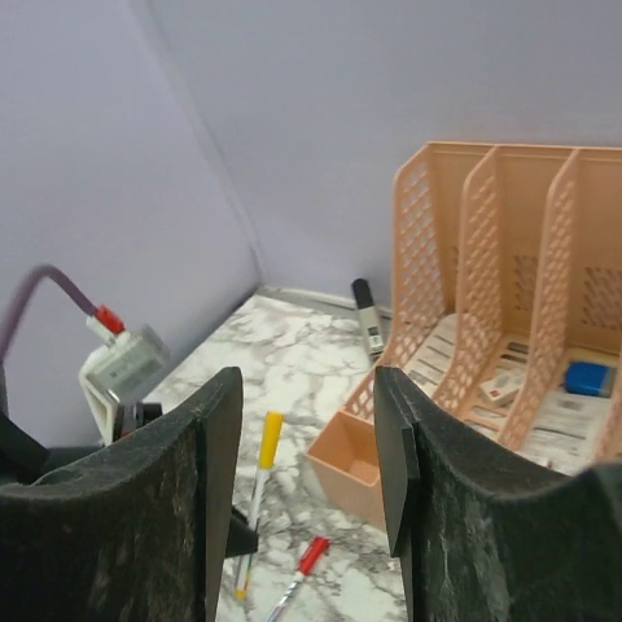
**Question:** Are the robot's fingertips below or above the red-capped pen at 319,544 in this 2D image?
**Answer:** above

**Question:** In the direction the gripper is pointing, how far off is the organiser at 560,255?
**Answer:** around 28.8 centimeters

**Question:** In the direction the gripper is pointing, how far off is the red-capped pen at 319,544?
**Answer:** around 6.8 centimeters

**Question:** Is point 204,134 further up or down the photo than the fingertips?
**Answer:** up

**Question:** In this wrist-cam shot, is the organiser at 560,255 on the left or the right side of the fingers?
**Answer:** right

